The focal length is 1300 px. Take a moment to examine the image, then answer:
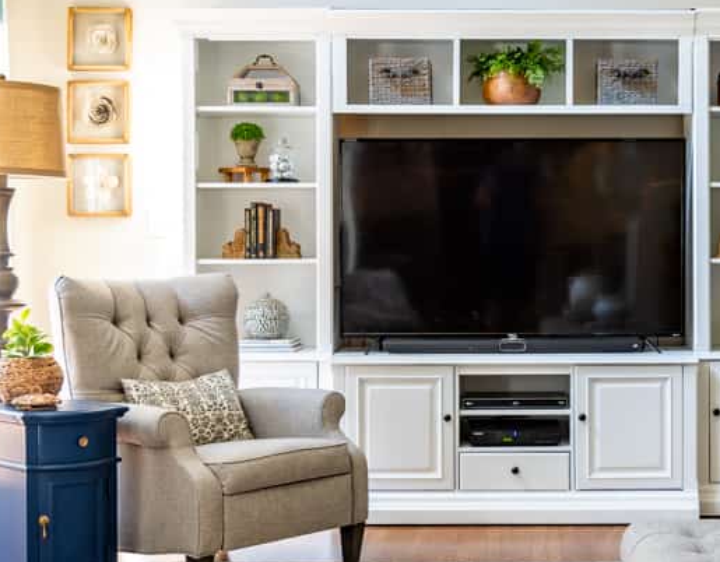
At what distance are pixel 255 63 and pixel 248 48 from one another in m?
0.17

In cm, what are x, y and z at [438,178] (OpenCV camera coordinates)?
(33, -43, 553)

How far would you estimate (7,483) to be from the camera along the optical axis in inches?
149

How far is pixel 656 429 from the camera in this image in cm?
529

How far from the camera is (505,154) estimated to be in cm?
553

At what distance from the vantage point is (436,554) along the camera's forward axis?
184 inches

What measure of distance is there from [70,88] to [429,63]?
1.65m

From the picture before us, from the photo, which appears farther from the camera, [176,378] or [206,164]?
[206,164]

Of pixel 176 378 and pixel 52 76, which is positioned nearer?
pixel 176 378

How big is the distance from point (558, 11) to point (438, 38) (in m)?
0.50

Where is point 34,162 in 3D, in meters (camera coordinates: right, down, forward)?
(-1.00, -0.36, 4.00)

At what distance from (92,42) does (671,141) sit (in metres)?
2.60

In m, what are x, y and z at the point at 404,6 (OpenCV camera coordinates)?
(0.20, -1.23, 5.87)

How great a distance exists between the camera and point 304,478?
13.5 feet

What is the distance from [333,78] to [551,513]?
2013 mm

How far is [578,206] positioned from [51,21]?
2.52 metres

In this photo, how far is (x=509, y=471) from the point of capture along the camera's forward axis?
17.4ft

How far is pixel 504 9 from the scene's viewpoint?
5.82 m

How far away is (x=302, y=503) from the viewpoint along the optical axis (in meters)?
4.11

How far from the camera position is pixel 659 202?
551 centimetres

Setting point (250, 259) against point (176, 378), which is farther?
point (250, 259)
